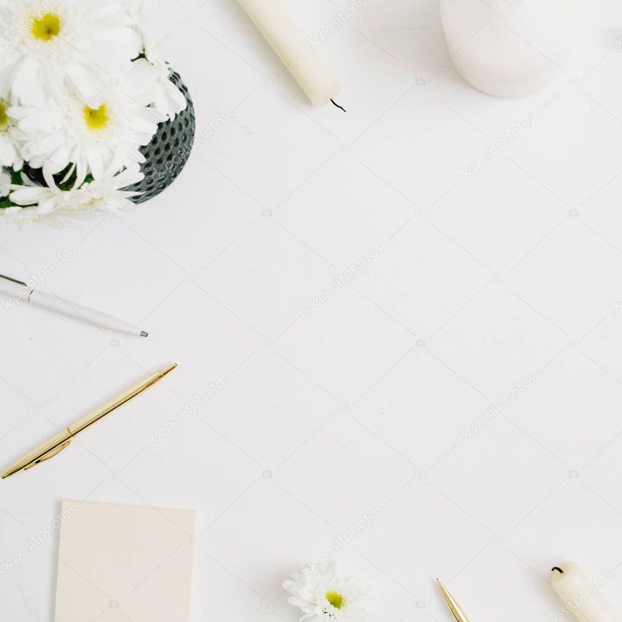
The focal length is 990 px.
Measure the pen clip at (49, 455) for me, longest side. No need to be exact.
4 cm
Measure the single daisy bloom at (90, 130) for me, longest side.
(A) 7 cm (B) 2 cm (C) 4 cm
A
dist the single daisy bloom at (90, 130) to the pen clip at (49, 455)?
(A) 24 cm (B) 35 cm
A
